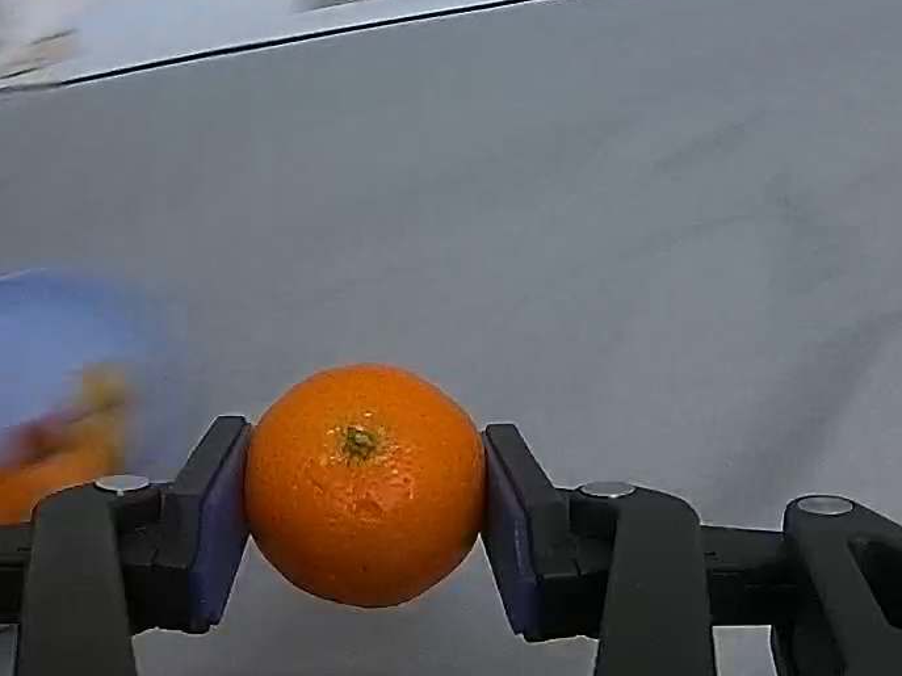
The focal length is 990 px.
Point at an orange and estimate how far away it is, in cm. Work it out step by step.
Pixel: (365, 467)
Edge pixels: (364, 365), (364, 605)
Apparent size = 605 - 365 = 240 px
Actual size: about 3.2 cm
Distance from the camera = focal length * actual size / apparent size = 990 * 3.2 / 240 = 13.2 cm
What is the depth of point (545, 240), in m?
0.415
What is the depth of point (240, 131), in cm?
54.2
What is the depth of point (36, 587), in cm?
7.5
